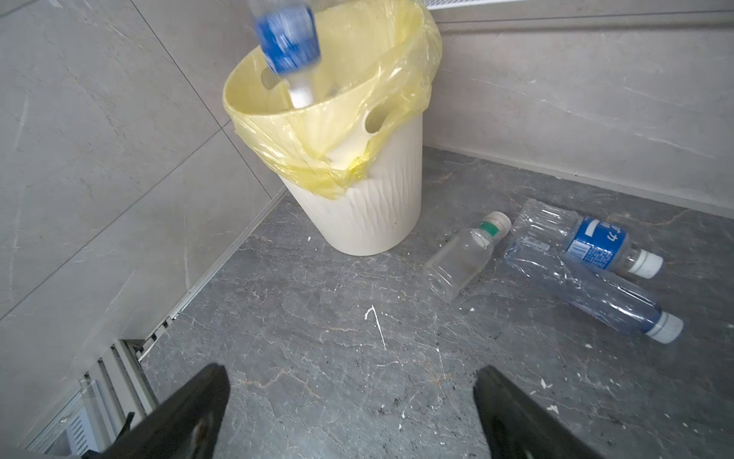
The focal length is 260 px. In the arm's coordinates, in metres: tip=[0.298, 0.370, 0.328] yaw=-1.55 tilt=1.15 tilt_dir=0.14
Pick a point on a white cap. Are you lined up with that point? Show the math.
White cap: pixel (648, 263)
Going straight down, the gripper lands at: (409, 423)
Offset right in the image ~ 0.320 m
Offset up in the image ~ 0.144 m
Image right, in the arm's axes = (cos(yaw), sin(yaw)) = (cos(-1.55), sin(-1.55)) = (0.021, -1.000)
Image up, in the arm's axes = (-sin(yaw), cos(yaw)) = (1.000, 0.021)
Move = offset right * image right + offset up * image up = 0.320 * (0.021, -1.000) + 0.144 * (1.000, 0.021) = (0.151, -0.317) m
New position = tip + move = (0.298, 0.370) + (0.151, -0.317) = (0.449, 0.053) m
Distance to move = sqrt(0.151**2 + (-0.317)**2) = 0.351 m
Lined up (within 0.02 m)? 0.351 >= 0.02, so no
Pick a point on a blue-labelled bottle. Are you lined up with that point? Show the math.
Blue-labelled bottle: pixel (595, 241)
Going straight down, the gripper lands at: (409, 423)
Offset right in the image ~ 0.272 m
Offset up in the image ~ 0.175 m
Image right, in the arm's axes = (cos(yaw), sin(yaw)) = (cos(-1.55), sin(-1.55)) = (0.021, -1.000)
Image up, in the arm's axes = (-sin(yaw), cos(yaw)) = (1.000, 0.021)
Move = offset right * image right + offset up * image up = 0.272 * (0.021, -1.000) + 0.175 * (1.000, 0.021) = (0.181, -0.268) m
New position = tip + move = (0.298, 0.370) + (0.181, -0.268) = (0.479, 0.102) m
Distance to move = sqrt(0.181**2 + (-0.268)**2) = 0.323 m
Lined up (within 0.02 m)? 0.323 >= 0.02, so no
